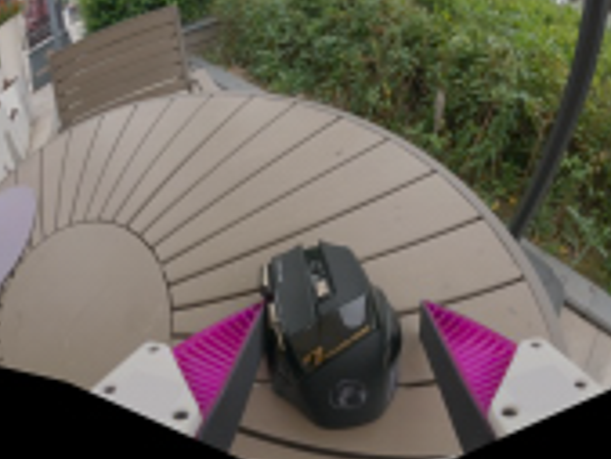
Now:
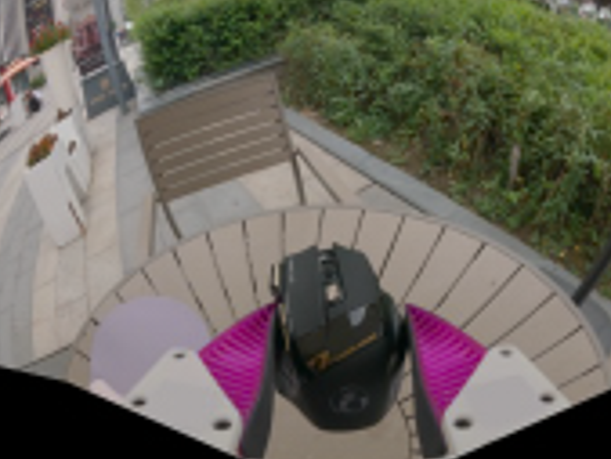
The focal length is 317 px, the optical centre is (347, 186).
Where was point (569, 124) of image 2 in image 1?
[497, 66]
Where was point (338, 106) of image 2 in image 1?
[262, 59]
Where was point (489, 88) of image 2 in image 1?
[415, 36]
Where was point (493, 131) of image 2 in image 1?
[417, 79]
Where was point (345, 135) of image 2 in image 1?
[268, 89]
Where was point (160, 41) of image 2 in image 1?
[100, 5]
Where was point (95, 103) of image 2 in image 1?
[41, 74]
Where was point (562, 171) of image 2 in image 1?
[490, 114]
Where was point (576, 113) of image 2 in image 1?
[505, 55]
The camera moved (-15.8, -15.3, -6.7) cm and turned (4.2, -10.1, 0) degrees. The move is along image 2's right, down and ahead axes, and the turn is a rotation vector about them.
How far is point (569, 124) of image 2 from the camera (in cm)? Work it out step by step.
Match in image 1: (497, 66)
Lens distortion: too large to triangulate
Depth: about 116.1 cm
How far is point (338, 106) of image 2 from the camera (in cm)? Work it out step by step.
Match in image 1: (262, 59)
Lens distortion: too large to triangulate
Depth: about 238.4 cm
